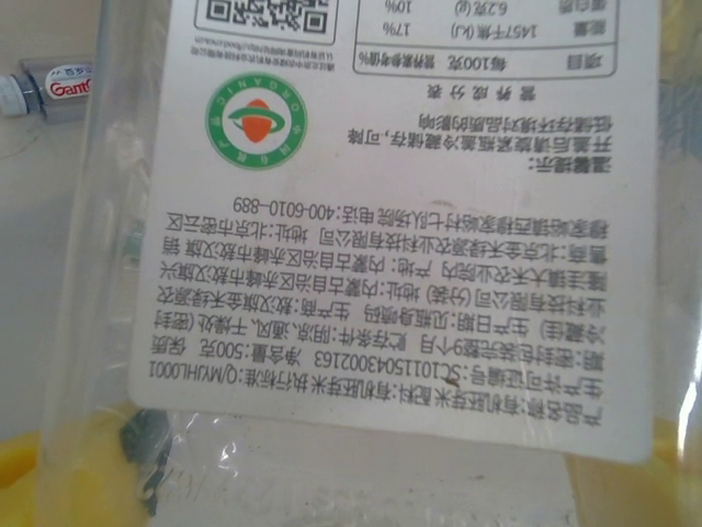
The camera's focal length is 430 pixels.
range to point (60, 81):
38 cm.
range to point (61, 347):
27 cm.
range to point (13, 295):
29 cm.
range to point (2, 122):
39 cm.
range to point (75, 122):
42 cm.
